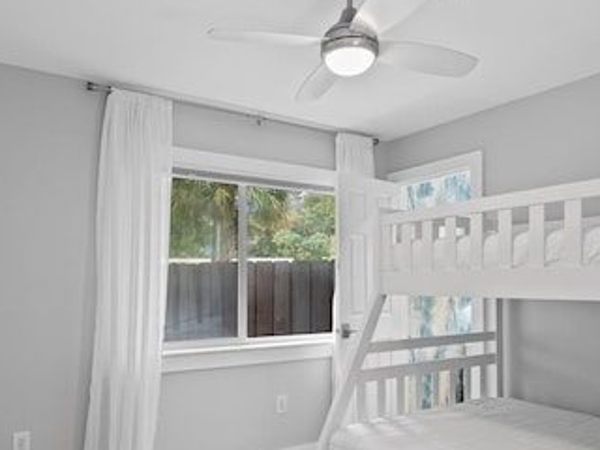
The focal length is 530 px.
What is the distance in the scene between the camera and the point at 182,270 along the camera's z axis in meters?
3.50

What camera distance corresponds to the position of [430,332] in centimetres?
405

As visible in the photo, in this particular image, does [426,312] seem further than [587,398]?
Yes

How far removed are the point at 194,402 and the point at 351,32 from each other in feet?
7.95

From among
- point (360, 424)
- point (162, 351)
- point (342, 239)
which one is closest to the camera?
point (360, 424)

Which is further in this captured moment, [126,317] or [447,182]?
[447,182]

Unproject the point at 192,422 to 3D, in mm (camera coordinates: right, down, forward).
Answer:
(-705, 1292, 3280)

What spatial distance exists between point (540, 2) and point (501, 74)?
0.75 metres

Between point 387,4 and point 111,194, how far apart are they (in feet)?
6.23

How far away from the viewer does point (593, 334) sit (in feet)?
9.85

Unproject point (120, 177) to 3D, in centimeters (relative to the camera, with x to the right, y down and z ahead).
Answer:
(-104, -26, 307)

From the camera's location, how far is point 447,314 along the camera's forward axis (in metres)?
3.95

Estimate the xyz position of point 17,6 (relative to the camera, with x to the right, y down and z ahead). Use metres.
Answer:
(-1.20, -0.91, 2.31)

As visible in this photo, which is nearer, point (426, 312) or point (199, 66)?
point (199, 66)

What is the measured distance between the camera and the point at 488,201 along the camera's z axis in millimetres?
2254

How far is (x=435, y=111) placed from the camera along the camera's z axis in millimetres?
3753

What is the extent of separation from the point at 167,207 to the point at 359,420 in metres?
1.69

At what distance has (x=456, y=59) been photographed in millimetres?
2165

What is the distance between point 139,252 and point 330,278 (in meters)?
1.63

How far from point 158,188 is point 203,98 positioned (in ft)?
2.12

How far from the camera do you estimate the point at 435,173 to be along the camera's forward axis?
4.03 metres

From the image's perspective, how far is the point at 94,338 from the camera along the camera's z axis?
115 inches

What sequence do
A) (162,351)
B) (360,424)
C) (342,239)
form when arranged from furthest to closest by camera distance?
(342,239) → (162,351) → (360,424)
